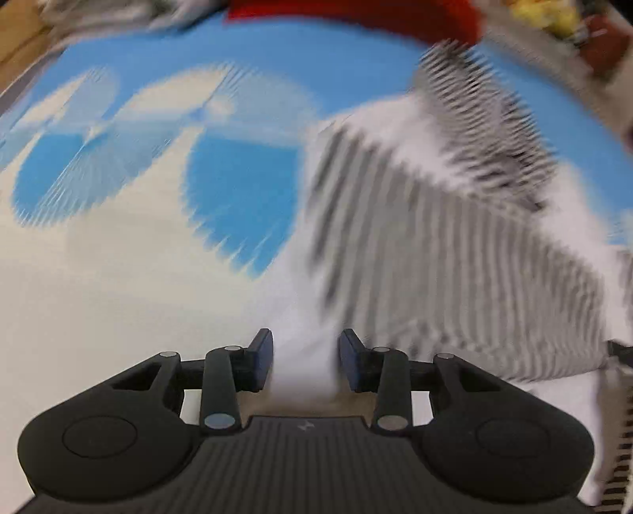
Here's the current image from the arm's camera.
I need to know which of the spot at pixel <220, 316> and the spot at pixel <379, 155> is farther from the camera. the spot at pixel <379, 155>
Which is farther away in this picture, the spot at pixel <276, 154> or the spot at pixel <512, 339>? the spot at pixel <276, 154>
the depth at the spot at pixel <78, 192>? [cm] about 24.2 centimeters
